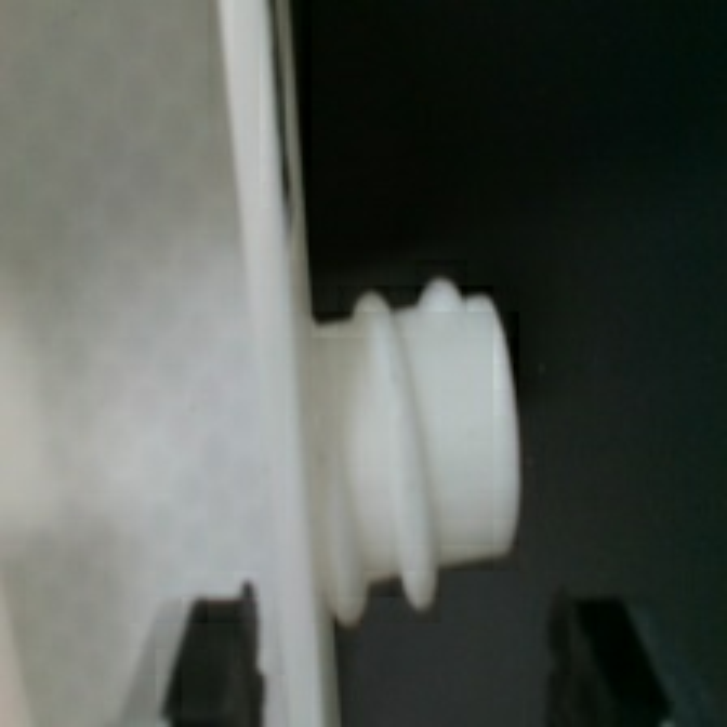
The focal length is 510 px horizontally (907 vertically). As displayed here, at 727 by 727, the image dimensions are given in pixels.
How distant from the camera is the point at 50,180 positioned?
0.287ft

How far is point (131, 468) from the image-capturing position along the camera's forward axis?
0.10m

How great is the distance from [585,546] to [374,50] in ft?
0.24

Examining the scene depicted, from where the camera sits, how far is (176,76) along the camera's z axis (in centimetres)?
8.6

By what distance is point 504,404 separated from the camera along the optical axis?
0.215 feet

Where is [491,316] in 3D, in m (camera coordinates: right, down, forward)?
(0.017, -0.003, 0.069)

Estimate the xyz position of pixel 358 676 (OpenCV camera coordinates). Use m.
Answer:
(-0.002, 0.040, 0.113)

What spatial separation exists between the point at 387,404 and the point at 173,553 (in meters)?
0.06

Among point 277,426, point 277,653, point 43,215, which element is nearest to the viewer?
point 277,426

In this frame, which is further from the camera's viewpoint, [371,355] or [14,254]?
[14,254]

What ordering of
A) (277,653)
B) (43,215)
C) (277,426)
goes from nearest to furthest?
(277,426) → (43,215) → (277,653)

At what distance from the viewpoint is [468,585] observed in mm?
112

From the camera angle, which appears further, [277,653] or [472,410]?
[277,653]

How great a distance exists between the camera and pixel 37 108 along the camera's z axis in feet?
0.28

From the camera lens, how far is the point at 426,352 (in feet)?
0.21

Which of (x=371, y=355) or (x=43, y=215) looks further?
(x=43, y=215)

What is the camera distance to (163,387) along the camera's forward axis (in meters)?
0.10

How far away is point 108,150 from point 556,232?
0.08 m

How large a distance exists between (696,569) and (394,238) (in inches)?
3.26

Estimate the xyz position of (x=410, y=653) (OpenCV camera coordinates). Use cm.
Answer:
(0.9, 3.7, 11.4)

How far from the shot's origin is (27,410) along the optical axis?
9.4 centimetres

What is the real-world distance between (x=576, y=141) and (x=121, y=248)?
83 mm
